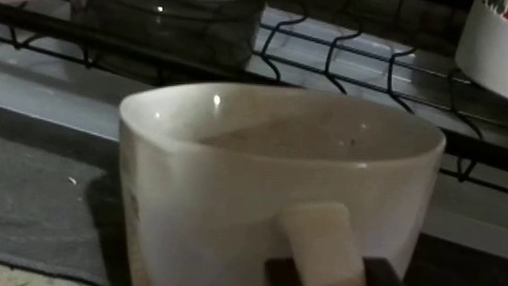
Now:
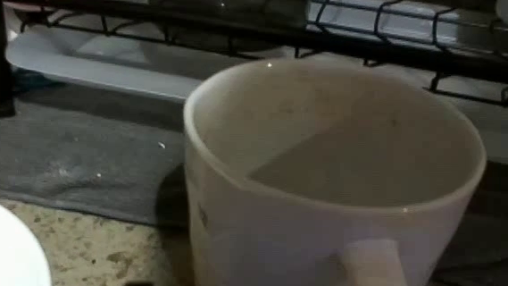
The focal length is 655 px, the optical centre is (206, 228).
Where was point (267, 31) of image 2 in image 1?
[203, 68]
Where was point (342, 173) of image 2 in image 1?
hidden
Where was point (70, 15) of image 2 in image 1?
out of view
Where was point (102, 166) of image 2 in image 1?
out of view
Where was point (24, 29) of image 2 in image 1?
out of view
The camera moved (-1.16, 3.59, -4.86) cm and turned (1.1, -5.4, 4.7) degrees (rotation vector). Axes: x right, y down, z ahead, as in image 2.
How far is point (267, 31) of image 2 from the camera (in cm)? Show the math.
In image 1: (203, 68)
Lens distortion: small
Corrected for the turn = (203, 68) rotated by (-1.1, 5.4, -4.7) degrees = (252, 79)
Disparity in y = 79 - 31 = 48 px
Pixels from centre = 79 - 228 = -149 px
Depth = (focal length * move down - pixels from centre * move ahead) / disparity = (655 * 3.59 - (-149) * (-4.86)) / 48 = (2351.45 - 724.14) / 48 = 1627.31 / 48 = 33.9 cm
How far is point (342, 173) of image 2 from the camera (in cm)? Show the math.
In image 1: hidden, so can't triangulate
Depth ≈ 29.1 cm
